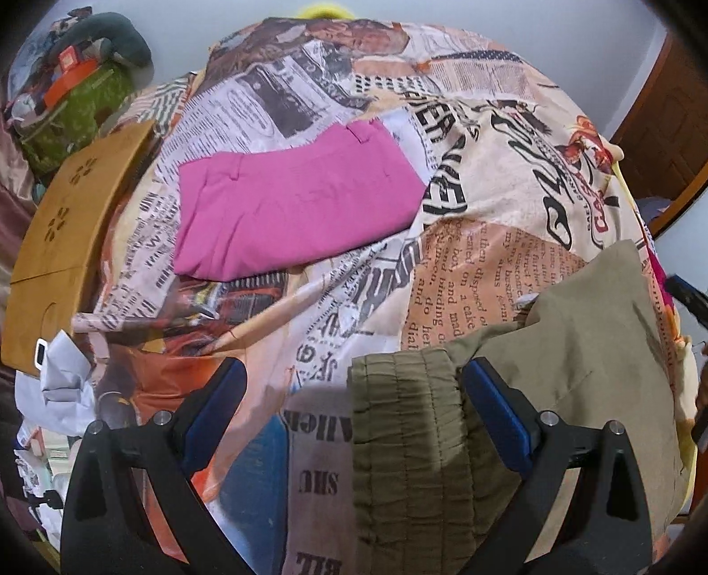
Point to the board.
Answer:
(64, 237)

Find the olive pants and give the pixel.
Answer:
[578,353]

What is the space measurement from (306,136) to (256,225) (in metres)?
0.182

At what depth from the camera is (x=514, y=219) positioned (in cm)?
20.0

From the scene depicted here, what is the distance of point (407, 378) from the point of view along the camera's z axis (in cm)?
12.2

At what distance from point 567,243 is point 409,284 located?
191 millimetres

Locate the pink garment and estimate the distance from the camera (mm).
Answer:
(292, 210), 247 mm

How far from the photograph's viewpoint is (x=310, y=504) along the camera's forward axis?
12.0 centimetres

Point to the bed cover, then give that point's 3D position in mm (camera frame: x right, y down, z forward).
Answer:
(466, 183), at (102, -93, 220)

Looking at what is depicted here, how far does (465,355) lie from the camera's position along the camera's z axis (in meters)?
0.129

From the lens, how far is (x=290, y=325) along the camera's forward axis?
21.2cm

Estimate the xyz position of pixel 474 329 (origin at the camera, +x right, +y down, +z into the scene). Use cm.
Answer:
(8.3, 2.9, 17.4)

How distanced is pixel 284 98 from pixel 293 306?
341 mm

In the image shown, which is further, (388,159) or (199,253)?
(388,159)

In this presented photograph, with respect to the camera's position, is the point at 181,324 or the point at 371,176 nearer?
the point at 181,324

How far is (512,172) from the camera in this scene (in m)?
0.217

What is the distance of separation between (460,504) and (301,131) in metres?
0.421

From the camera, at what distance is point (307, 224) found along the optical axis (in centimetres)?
23.9

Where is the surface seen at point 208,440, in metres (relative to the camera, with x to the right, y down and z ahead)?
(-0.046, 0.048, 0.068)

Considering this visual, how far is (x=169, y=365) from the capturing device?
0.554 feet

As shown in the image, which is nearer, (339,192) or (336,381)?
(336,381)
